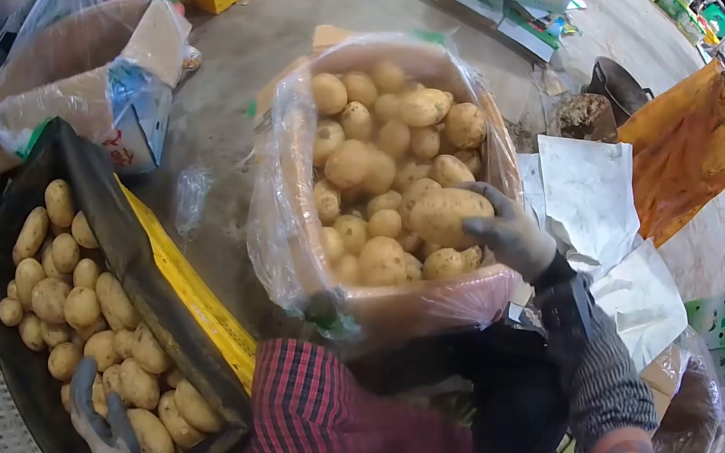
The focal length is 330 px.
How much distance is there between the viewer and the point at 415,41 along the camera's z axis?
0.593 metres

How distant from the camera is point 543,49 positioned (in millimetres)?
1201

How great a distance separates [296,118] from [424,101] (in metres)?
0.226

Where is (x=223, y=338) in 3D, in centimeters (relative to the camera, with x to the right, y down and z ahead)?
(-24.0, 19.2, 50.5)

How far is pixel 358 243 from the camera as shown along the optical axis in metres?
0.591

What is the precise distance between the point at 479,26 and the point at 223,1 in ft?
3.562

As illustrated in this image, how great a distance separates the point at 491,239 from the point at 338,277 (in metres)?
0.289

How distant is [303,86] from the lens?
20.80 inches

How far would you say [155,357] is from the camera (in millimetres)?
344

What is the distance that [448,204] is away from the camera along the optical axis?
1.164 feet

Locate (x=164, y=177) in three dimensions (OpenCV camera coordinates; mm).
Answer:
(-572, -135, 811)

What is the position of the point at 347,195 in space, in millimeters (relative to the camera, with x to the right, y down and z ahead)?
(-30, -61, 655)

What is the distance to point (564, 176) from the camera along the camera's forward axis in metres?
0.717

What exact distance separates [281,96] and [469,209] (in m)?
0.358

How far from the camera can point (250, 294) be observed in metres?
0.783

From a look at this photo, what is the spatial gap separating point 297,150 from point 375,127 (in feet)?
0.736

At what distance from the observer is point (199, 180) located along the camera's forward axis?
2.617ft

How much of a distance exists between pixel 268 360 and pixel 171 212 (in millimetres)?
651
